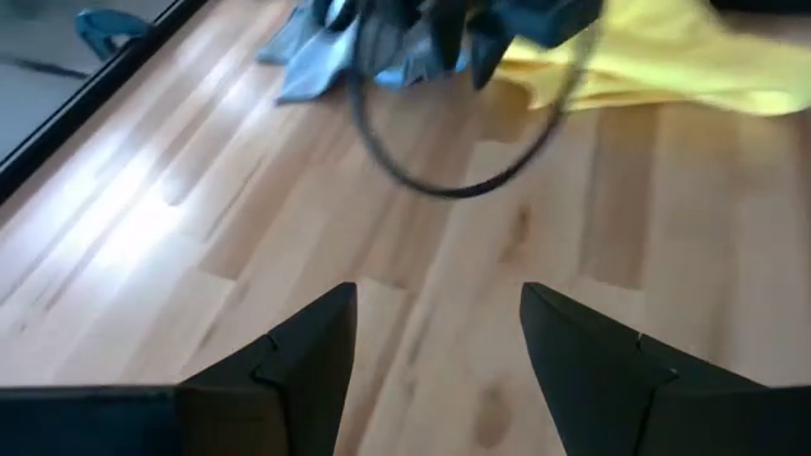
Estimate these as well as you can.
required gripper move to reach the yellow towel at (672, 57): 19 centimeters right / 7 centimeters up / 24 centimeters forward.
